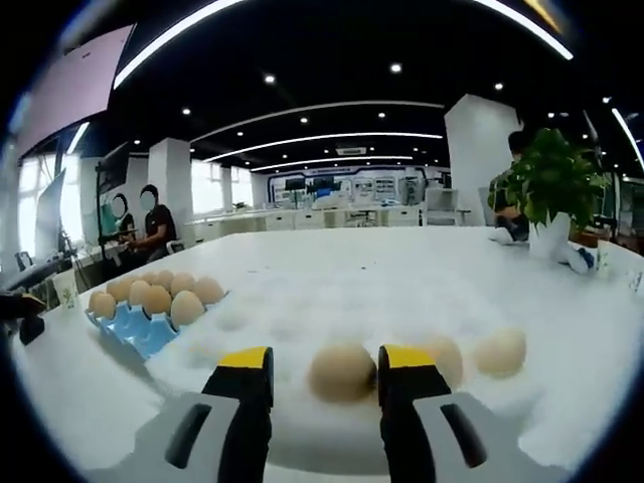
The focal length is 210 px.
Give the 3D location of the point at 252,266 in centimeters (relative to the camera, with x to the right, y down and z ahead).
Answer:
(-17.1, 3.8, 47.3)

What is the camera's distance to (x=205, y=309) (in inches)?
7.73

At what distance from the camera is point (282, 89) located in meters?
2.704

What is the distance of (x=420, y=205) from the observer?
2.766 m

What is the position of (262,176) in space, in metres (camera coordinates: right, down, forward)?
(-1.854, -2.144, 5.776)

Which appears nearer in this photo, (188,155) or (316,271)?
(316,271)

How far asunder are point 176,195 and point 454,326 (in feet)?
15.373

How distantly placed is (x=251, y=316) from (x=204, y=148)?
6028 millimetres

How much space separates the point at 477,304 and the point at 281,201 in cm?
598.1

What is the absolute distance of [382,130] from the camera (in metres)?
4.585

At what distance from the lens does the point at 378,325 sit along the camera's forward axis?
0.168m

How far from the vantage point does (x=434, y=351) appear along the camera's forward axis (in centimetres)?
9.8

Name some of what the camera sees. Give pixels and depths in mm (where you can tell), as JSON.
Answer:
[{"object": "white tray", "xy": [302, 332], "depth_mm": 164}, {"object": "white counter", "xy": [403, 272]}, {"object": "potted plant", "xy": [548, 196]}, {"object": "blue egg tray", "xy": [139, 324]}]

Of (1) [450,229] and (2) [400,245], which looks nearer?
(2) [400,245]

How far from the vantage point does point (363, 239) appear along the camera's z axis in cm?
67.7

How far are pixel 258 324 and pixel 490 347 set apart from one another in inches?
7.57

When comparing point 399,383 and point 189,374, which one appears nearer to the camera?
point 399,383

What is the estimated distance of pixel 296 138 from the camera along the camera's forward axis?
4.823 metres
